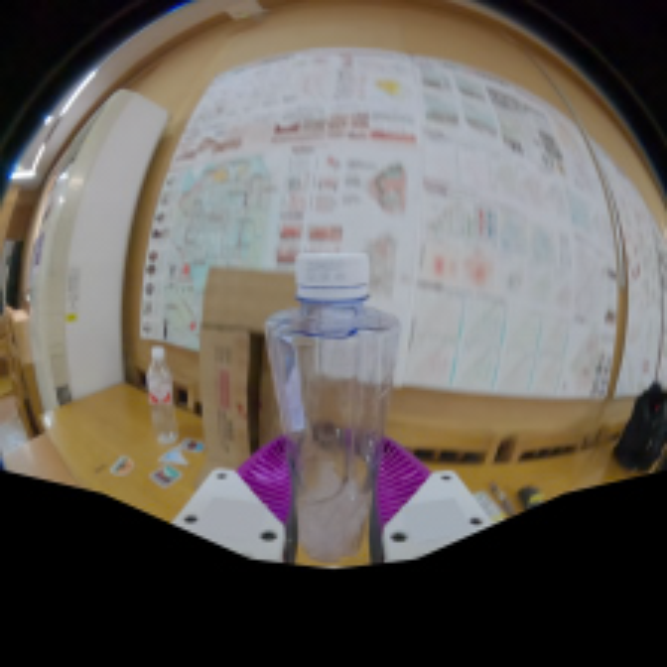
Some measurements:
Operator: In this picture, how far from the camera is pixel column 409, row 296?
Robot: 57.3cm
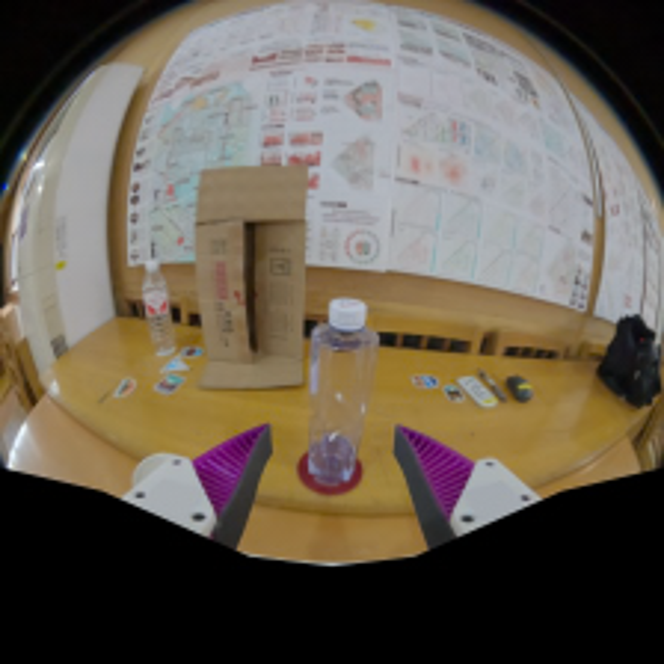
Operator: In this picture, how far from the camera is pixel column 413, row 377?
Robot: 54.6cm
